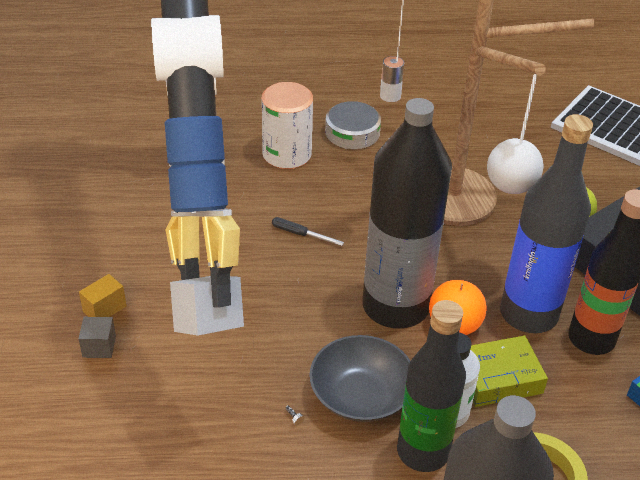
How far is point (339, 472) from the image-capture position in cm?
107.6

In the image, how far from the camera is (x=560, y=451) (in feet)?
3.529

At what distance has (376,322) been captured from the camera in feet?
4.057

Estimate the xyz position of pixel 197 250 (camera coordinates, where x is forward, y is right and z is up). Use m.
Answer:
(1.022, -0.128, -0.011)

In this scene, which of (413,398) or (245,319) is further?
(245,319)

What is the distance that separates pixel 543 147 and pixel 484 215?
20.7 centimetres

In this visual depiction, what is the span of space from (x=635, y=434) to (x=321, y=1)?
101.8 cm

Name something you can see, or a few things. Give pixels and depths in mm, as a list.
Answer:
- block [201, 308]: 974 mm
- cube [97, 337]: 1161 mm

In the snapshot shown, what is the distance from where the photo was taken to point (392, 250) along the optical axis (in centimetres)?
114.1

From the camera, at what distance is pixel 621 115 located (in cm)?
154.4

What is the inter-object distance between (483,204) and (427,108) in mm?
371

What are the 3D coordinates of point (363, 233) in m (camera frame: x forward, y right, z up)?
(1.355, 0.060, 0.009)

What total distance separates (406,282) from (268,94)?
38.8cm

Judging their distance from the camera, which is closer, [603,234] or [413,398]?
[413,398]

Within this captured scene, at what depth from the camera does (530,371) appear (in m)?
1.148

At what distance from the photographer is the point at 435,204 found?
109.7 centimetres

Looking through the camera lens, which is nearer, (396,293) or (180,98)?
(180,98)

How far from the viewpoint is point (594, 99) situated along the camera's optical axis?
1579 millimetres
